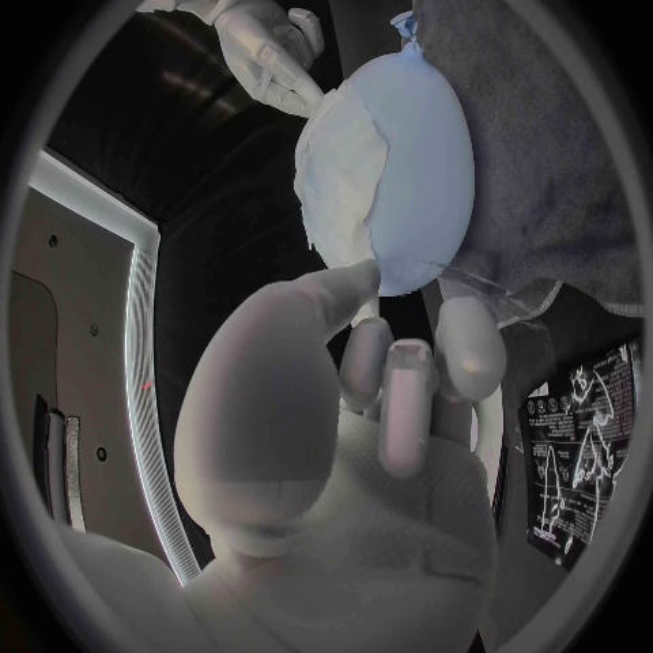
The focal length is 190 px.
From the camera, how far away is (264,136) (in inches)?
30.50

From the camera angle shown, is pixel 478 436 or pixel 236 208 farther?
pixel 236 208

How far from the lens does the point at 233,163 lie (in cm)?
81.0

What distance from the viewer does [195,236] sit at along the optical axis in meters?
0.859

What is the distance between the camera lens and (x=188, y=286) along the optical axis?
0.854m

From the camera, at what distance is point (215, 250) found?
2.707 feet

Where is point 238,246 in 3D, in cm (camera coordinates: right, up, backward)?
(-43.7, 31.2, -79.8)

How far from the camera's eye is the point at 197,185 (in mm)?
864

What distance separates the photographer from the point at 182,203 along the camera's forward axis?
892mm

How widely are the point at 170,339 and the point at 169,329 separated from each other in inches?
1.91

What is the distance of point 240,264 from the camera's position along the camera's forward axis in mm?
794

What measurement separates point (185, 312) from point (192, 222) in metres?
0.443

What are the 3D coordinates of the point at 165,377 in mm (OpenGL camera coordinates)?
(-1014, -248, -857)

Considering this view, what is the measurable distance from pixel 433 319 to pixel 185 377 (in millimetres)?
1162

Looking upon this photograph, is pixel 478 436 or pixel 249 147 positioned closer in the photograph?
pixel 478 436

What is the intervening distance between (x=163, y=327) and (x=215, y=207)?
26.22 inches

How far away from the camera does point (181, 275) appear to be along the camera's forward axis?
86.8 centimetres

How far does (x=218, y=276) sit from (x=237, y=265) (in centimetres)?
12.6

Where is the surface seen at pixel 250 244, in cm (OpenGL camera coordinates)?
(-36.6, 31.2, -78.5)

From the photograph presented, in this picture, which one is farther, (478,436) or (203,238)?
(203,238)

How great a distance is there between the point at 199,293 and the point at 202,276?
7.2 centimetres
